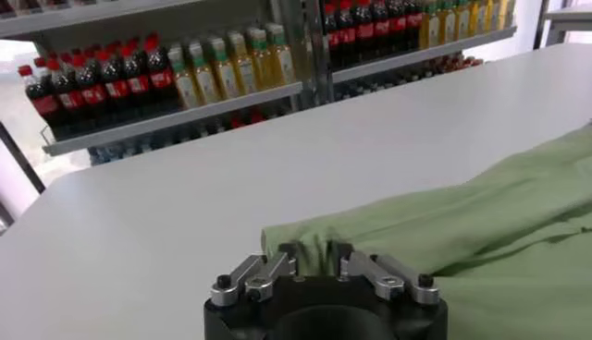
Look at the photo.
Operator: How far from the camera would you say the point at (208, 70) is, in millimetres?
Robot: 1049
Operator: Depth to the point at (55, 164), please. Answer in millimetres.
Robot: 1474
Operator: For this photo, is the point at (523, 159) or the point at (456, 46) closer to the camera?
Robot: point at (523, 159)
Operator: How far from the camera would you say the point at (346, 36) is, in millimetres?
Robot: 1138
